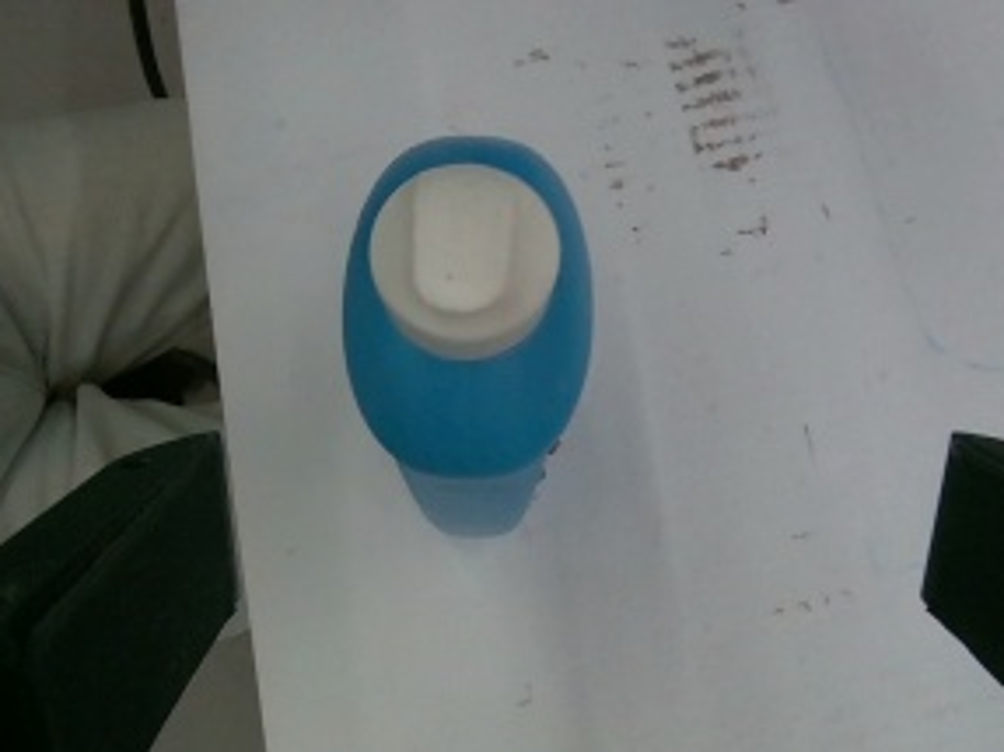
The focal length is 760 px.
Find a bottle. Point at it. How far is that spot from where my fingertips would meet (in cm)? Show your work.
Where the fingertips would meet: at (570, 463), depth ≈ 11.2 cm
Bottle: at (470, 376), depth ≈ 14.3 cm
Forward = object depth - fingertip depth = 14.3 - 11.2 = 3.1 cm
Right of the fingertips ≈ -1.6 cm
Down from the fingertips ≈ -1.5 cm
Total distance = sqrt(forward^2 + right^2 + down^2) = sqrt(3.1^2 + (-1.6)^2 + (-1.5)^2) = 3.8 cm
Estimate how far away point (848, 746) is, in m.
0.29
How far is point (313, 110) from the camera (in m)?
0.35
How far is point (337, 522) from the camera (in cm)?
30.7
